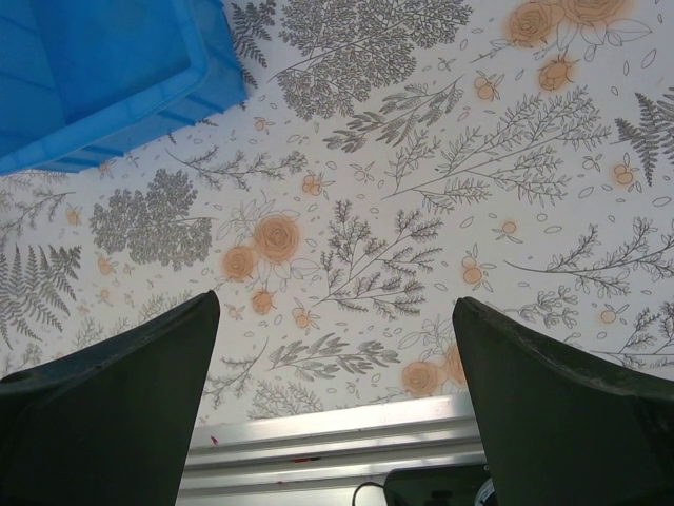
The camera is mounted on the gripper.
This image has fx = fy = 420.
Looking at this photo, what's the depth of the bin at pixel (105, 74)? 36.6 centimeters
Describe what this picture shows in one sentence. Two dark gripper fingers reach in over a pale surface patterned with leafy sprigs and roses, with part of a plastic container at the top left and a metal edge along the bottom.
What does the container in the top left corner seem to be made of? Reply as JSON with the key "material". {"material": "plastic"}
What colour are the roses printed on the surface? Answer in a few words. Pale orange
